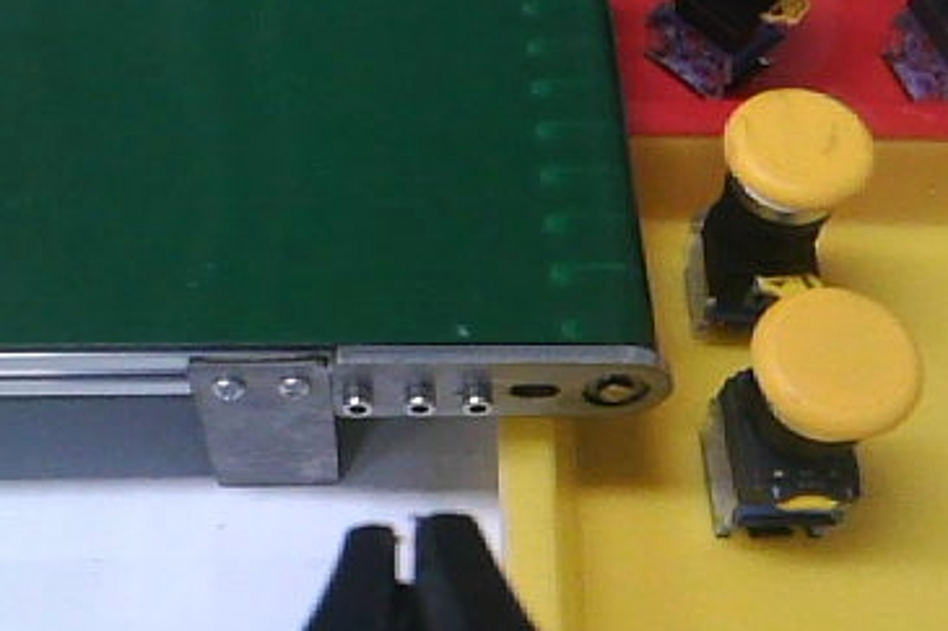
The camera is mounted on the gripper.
Teleop here, how wide is the yellow button located at column 835, row 359 so I can set the jaws?
A) 8.9 centimeters B) 2.3 centimeters C) 5.6 centimeters D) 3.6 centimeters
D) 3.6 centimeters
